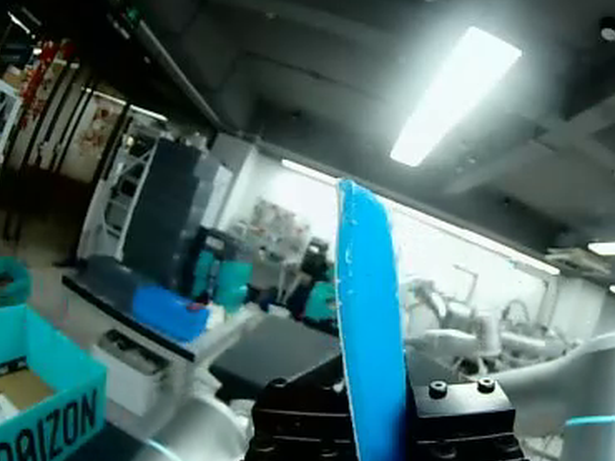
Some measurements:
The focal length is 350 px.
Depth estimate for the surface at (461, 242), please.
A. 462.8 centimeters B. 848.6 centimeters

A. 462.8 centimeters

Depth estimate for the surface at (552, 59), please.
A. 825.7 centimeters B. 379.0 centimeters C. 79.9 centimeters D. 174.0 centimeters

D. 174.0 centimeters

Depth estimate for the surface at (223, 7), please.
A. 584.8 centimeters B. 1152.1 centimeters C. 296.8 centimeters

C. 296.8 centimeters

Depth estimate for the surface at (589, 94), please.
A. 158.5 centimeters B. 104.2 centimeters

A. 158.5 centimeters

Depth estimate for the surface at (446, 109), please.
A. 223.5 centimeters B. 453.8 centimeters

A. 223.5 centimeters

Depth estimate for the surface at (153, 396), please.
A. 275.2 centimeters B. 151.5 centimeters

B. 151.5 centimeters

